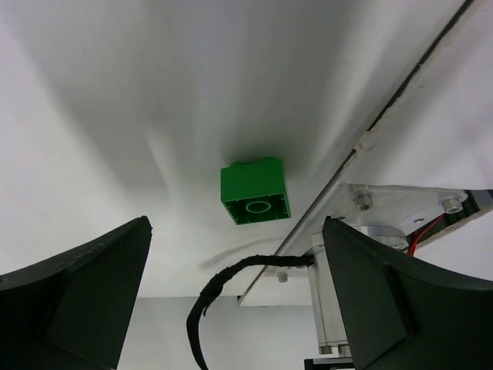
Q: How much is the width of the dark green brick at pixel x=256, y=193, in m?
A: About 0.031 metres, judging by the image.
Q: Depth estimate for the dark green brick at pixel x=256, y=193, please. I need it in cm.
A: About 14.3 centimetres from the camera.
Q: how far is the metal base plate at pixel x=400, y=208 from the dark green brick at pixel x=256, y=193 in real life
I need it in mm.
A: ~88 millimetres
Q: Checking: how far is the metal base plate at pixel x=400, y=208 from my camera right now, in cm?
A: About 17.1 centimetres.
